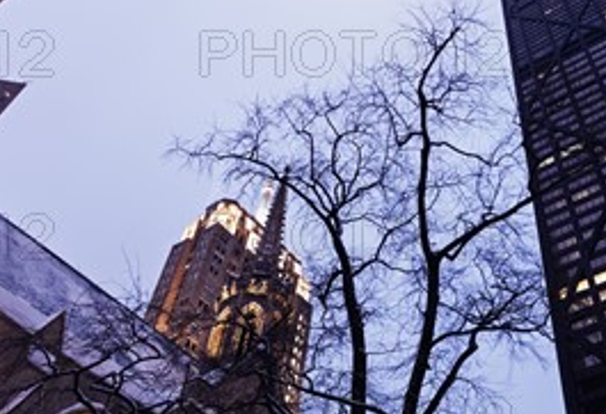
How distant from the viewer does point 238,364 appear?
11233mm

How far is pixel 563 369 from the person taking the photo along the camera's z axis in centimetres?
6729

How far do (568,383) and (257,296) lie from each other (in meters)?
50.2

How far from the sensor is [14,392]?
19307mm

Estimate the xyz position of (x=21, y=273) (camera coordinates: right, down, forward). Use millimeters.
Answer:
(-9487, 2091, 25195)

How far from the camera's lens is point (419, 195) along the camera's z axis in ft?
34.6

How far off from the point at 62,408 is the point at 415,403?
50.2 ft

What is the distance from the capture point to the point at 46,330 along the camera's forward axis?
73.4 feet

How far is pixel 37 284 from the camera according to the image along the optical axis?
25.5 m

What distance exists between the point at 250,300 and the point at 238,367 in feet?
57.7

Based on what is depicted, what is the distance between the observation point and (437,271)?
32.2ft

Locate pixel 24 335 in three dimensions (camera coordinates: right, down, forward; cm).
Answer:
(-803, 364, 2180)

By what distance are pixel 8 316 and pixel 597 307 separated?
60.4 metres

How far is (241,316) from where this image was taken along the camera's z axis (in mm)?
28346

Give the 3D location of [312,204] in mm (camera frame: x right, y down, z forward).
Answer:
(259, -89, 11427)

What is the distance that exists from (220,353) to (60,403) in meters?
8.19

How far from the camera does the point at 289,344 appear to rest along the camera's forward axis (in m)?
14.3
